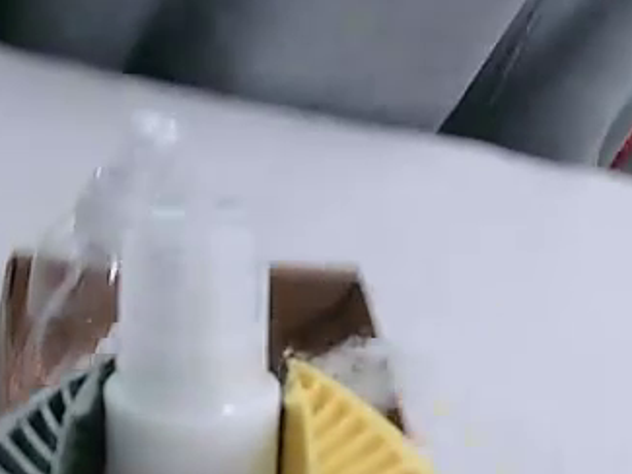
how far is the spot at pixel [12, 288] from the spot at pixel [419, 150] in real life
~29.6 centimetres
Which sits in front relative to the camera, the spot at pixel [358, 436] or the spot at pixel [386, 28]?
the spot at pixel [358, 436]
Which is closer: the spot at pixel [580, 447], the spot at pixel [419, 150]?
the spot at pixel [580, 447]
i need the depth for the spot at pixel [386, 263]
~47.9 centimetres
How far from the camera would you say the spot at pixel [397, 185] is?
~52.4 centimetres
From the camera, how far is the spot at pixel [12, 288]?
~33.0 centimetres
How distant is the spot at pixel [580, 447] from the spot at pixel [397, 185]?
~17.3 centimetres
